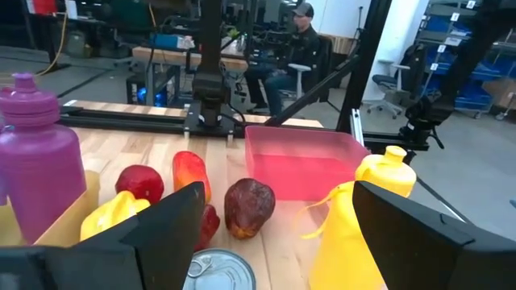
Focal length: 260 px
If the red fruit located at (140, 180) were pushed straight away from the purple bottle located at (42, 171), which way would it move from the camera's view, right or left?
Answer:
right
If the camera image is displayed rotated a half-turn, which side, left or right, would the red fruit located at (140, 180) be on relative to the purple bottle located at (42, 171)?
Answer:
left
